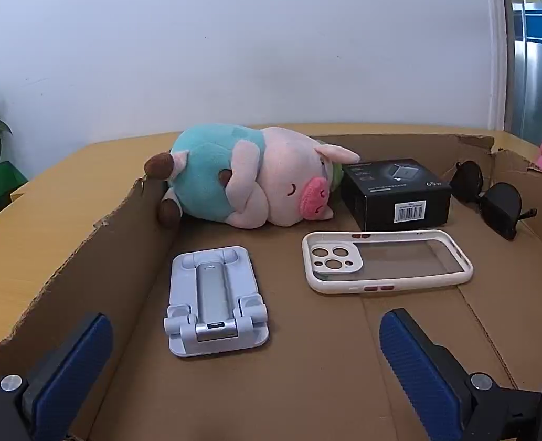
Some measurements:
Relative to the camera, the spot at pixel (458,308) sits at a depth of 21.4 centimetres.
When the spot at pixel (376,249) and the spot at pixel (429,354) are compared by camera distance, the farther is the spot at pixel (376,249).
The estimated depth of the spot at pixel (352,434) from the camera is 13.9 centimetres.
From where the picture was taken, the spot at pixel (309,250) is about 28.8 centimetres away.
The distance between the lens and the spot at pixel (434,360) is 7.6 centimetres.
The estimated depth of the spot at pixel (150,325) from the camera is 21.4 centimetres.
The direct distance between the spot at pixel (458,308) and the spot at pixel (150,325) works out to 23.3 centimetres.
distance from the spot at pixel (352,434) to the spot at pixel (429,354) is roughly 9.5 centimetres
